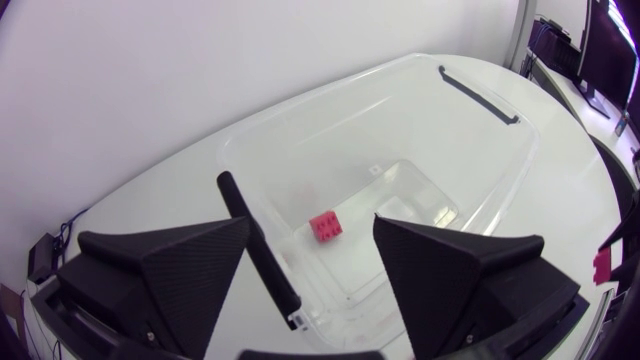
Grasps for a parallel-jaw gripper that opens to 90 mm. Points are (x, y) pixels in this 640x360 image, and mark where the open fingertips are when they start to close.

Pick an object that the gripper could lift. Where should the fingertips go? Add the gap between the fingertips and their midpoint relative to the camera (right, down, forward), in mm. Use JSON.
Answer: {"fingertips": [[308, 239], [345, 220]], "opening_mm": 58, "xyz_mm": [23, 92, 299]}

